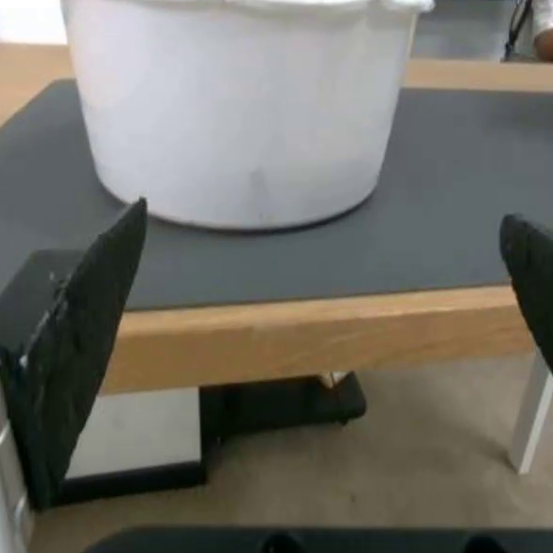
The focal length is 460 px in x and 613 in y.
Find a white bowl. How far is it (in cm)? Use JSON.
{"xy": [240, 93], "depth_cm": 22.4}
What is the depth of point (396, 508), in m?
1.075
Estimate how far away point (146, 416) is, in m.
1.019
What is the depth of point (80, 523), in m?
1.009
